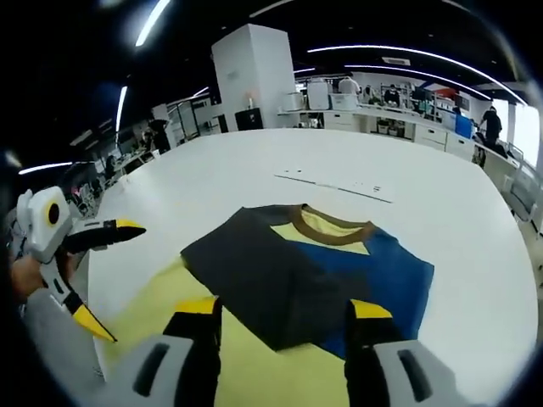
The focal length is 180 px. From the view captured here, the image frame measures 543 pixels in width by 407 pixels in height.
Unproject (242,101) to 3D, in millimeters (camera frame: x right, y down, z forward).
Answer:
(-618, -1894, 2412)

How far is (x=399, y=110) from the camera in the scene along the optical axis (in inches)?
128.72

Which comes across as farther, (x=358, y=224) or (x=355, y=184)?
(x=355, y=184)

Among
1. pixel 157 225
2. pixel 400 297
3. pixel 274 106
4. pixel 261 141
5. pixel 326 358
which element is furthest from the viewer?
pixel 274 106

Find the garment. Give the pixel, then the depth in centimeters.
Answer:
[297,275], 20.8 centimeters

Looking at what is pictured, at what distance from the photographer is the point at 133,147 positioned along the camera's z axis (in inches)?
156.77

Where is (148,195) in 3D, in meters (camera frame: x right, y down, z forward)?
(-0.511, -0.088, 0.551)

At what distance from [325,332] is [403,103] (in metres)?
6.153

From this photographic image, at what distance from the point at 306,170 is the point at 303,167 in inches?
0.77

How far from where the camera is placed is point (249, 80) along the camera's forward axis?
7.013 feet

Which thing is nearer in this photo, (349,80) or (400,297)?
(400,297)

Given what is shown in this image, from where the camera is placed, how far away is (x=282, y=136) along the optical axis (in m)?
0.830

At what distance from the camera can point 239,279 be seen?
214mm

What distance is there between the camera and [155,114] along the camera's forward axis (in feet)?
13.948

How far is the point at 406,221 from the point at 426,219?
0.049 metres

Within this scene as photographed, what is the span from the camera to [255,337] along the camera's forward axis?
6.09 inches

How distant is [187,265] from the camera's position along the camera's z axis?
0.789 ft

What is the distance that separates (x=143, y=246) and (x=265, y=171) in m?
0.372
